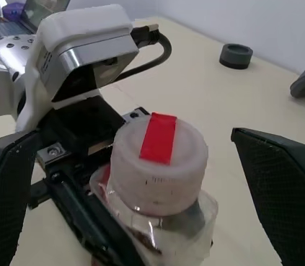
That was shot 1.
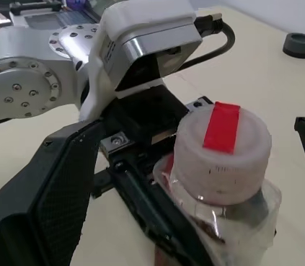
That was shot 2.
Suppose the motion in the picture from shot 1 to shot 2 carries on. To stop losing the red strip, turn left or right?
Right.

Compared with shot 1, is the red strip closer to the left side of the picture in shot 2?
No.

